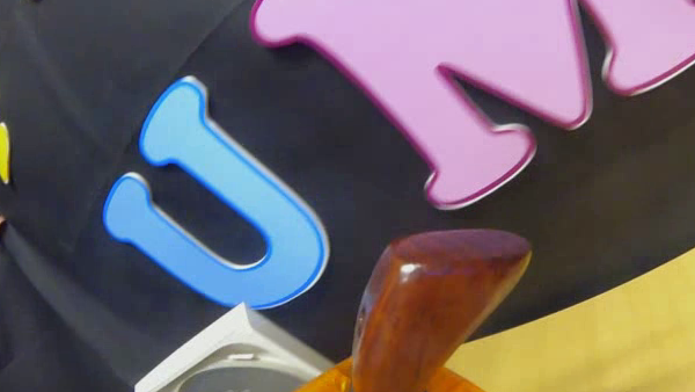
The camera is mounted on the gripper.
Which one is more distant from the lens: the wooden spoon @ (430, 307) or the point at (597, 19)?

My answer is the point at (597, 19).

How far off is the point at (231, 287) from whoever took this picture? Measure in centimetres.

About 46.7 centimetres.

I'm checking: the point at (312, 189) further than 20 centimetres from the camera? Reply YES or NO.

YES

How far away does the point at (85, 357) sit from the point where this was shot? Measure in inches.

21.8 inches or so.

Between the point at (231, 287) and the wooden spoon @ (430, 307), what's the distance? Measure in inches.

Approximately 17.6 inches.

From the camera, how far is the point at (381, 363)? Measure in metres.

The point at (381, 363) sits about 0.080 metres away.

